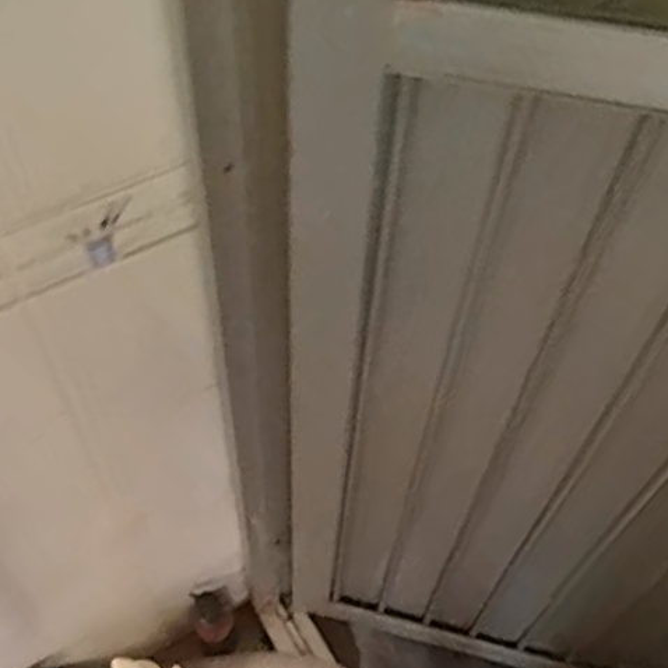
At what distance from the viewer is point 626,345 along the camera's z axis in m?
0.72

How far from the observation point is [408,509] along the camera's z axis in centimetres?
112.5

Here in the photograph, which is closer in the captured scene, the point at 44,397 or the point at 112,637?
the point at 44,397

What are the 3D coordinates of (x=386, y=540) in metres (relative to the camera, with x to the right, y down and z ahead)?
(0.078, 0.309, 1.237)

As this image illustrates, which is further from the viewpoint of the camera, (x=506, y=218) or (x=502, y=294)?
(x=502, y=294)

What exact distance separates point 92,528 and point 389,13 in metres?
0.76

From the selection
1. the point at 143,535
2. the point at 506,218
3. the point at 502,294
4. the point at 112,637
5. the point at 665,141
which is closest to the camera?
the point at 665,141

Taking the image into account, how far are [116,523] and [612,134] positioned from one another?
30.13 inches

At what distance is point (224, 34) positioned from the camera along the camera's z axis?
20.62 inches

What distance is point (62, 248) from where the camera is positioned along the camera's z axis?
2.077ft

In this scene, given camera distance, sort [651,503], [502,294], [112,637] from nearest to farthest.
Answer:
[502,294], [651,503], [112,637]

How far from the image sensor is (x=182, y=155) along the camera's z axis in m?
0.63

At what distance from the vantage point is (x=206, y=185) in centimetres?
64.6

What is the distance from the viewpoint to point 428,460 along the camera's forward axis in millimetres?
984

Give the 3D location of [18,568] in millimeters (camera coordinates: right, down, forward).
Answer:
(-379, 282, 964)

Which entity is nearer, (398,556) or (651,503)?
(651,503)

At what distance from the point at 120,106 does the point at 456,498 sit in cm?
67.0

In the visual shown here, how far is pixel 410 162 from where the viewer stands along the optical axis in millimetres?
603

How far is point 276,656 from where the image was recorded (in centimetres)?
143.9

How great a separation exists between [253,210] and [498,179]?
0.19 meters

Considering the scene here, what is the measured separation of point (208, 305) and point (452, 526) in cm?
52.8

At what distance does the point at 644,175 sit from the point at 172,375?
482 millimetres

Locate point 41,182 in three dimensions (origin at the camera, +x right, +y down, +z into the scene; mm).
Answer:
(-216, -112, 589)
